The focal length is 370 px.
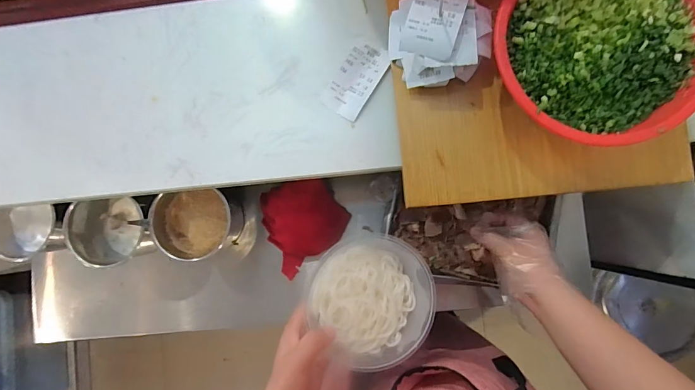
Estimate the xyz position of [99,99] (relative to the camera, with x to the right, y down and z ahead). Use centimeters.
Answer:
(-32.3, -12.5, 48.2)

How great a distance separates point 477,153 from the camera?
0.418m

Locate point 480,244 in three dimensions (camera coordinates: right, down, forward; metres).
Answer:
(0.172, 0.064, 0.470)

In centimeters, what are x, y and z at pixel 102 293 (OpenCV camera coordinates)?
(-38.5, 15.5, 57.9)

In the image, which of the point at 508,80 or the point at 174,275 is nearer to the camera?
the point at 508,80

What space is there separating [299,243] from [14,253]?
43.7 centimetres

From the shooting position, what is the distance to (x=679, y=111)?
0.338 m

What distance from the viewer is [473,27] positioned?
374 millimetres

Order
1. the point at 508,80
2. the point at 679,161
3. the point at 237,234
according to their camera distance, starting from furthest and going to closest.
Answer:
the point at 237,234 > the point at 679,161 > the point at 508,80

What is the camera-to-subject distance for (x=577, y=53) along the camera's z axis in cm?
36.2

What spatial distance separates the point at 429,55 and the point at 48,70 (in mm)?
487

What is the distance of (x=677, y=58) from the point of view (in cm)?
34.9

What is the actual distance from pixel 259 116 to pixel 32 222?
385 millimetres

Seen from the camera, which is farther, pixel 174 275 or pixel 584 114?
pixel 174 275

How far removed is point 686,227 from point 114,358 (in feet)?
5.123

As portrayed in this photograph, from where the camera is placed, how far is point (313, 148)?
1.543 ft

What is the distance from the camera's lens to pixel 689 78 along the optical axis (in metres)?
0.346

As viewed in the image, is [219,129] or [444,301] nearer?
[219,129]

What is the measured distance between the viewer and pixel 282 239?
0.542 m

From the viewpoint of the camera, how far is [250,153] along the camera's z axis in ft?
1.546

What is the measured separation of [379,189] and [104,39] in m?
0.421

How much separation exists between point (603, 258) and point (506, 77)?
17.82 inches

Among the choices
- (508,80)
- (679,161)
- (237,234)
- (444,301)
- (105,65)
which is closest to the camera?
(508,80)
